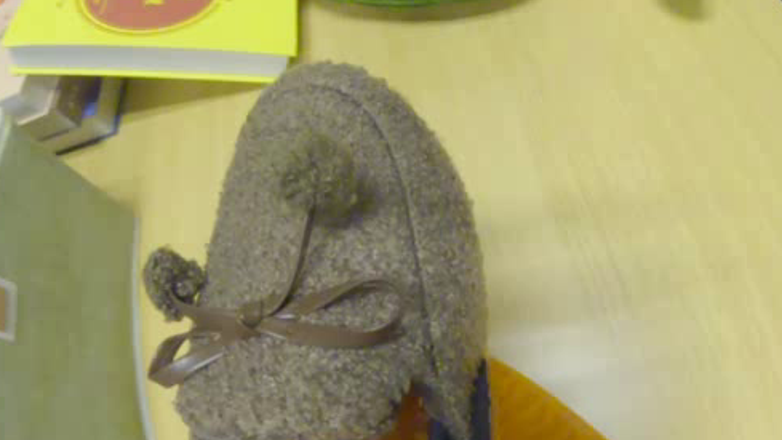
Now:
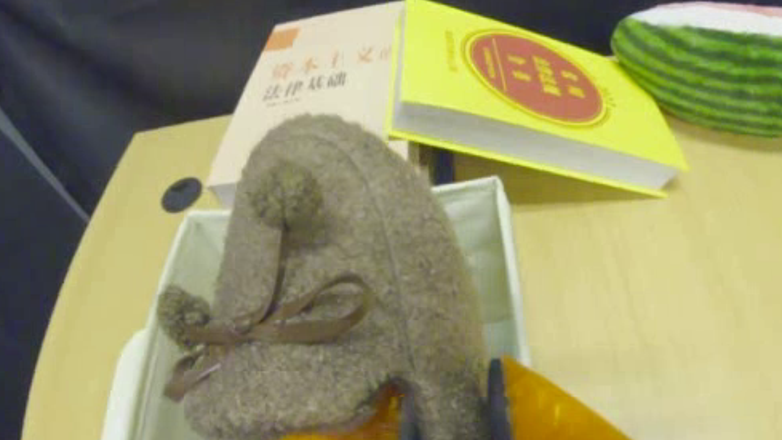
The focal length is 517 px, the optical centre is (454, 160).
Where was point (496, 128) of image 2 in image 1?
[86, 51]
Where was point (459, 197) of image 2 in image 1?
[0, 126]
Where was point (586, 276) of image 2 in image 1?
[183, 173]
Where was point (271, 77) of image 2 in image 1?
out of view
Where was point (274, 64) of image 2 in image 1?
out of view
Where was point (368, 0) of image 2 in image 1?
out of view
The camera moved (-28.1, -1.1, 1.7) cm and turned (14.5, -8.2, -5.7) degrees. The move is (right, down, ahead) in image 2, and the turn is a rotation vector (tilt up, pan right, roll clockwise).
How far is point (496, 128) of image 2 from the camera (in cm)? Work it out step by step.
In image 1: (86, 51)
Lens distortion: too large to triangulate
Depth by eye ~ 37.1 cm
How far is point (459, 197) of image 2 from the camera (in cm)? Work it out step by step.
In image 1: (0, 126)
Lens distortion: too large to triangulate
Depth by eye ~ 27.9 cm
